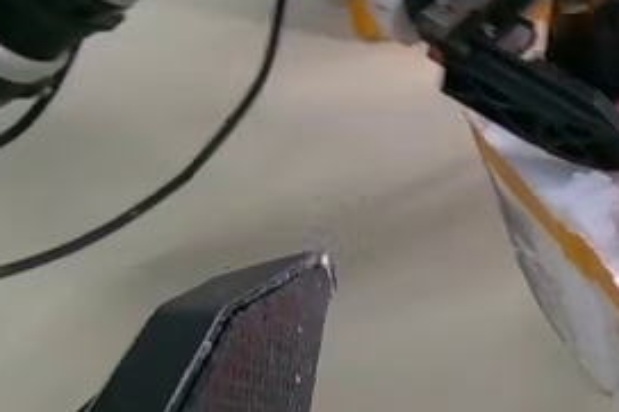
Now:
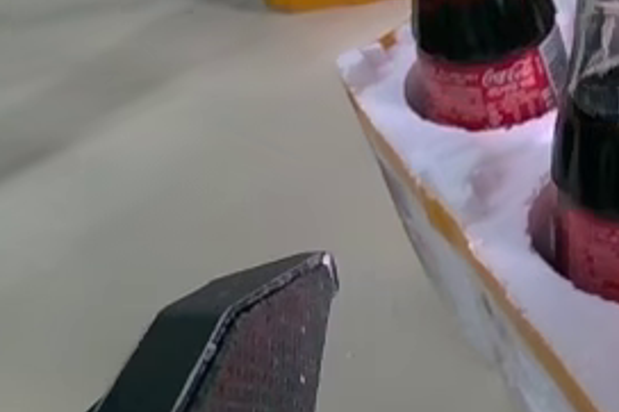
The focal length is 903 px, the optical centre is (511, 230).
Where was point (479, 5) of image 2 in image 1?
[616, 42]
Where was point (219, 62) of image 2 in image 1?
[314, 90]
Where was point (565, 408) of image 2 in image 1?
out of view
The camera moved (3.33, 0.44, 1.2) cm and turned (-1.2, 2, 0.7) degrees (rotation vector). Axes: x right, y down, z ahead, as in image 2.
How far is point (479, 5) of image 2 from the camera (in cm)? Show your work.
Match in image 1: (616, 42)
Lens distortion: small
Corrected for the turn = (616, 42) rotated by (1.2, -2, -0.7) degrees = (582, 22)
Parallax in x = 582 - 479 = 103 px
Pixels from centre = 582 - 511 = 71 px
Depth = (focal length · move right - pixels from centre · move ahead) / parallax = (903 · 3.33 - 71 · 1.2) / 103 = (3006.99 - 85.2) / 103 = 2921.79 / 103 = 28.4 cm
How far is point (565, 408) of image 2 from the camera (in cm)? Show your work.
Match in image 1: out of view, so can't triangulate
Estimated depth ≈ 24.3 cm
